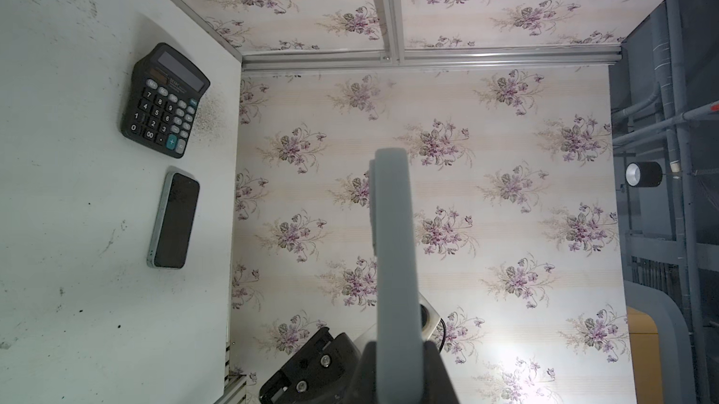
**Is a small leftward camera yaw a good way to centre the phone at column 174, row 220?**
yes

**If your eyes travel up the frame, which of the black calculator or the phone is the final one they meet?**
the black calculator

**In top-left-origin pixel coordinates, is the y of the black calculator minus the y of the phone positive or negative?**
negative

